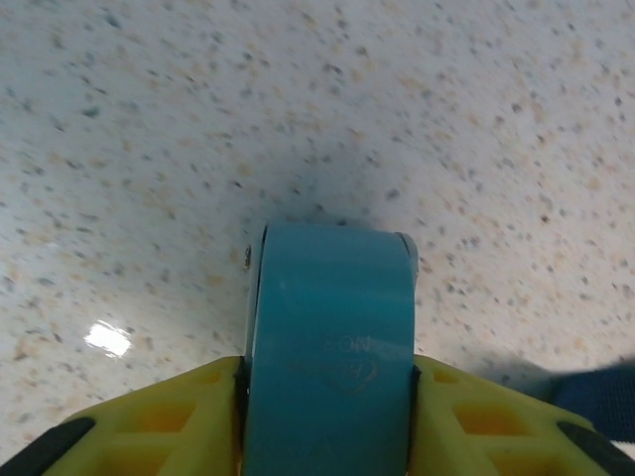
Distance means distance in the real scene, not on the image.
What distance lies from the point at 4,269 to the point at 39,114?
0.150 feet

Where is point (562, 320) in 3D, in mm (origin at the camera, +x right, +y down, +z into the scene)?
(86, 29, 135)

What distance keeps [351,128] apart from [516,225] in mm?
64

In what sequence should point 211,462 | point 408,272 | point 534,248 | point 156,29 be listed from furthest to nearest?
point 534,248, point 156,29, point 408,272, point 211,462

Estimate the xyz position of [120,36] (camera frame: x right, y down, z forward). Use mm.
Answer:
(-55, -56, 107)

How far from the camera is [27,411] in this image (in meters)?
0.116

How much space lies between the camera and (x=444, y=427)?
0.200 feet

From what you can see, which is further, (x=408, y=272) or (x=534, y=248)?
(x=534, y=248)

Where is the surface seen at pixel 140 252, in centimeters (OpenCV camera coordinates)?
(-5.3, 0.4, 11.5)

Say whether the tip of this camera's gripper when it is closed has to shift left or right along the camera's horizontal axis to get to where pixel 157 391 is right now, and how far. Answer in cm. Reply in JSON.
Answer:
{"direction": "left", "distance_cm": 3.2}

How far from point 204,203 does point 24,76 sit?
0.194 feet

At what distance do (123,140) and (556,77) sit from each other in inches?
5.35

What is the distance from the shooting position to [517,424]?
6.5 centimetres

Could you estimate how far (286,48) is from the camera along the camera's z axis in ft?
0.370

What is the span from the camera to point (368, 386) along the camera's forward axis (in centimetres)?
7.6

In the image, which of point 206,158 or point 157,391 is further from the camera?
point 206,158

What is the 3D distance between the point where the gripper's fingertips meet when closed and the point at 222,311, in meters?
0.042

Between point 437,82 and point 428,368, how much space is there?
8.6 cm

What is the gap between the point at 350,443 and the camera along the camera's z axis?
7.5cm

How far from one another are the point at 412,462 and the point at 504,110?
0.106 metres

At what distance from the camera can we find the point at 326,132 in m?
0.117

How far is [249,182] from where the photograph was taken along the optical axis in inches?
4.57

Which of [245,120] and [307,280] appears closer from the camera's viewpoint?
[307,280]

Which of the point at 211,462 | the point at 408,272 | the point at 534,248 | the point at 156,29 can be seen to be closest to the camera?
the point at 211,462

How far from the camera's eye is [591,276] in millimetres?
134

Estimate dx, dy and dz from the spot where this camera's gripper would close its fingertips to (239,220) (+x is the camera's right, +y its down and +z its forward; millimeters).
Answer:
(-25, -39, 24)

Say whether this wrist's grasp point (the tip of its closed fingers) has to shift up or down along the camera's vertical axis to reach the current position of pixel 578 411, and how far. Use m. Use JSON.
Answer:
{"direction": "down", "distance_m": 0.027}
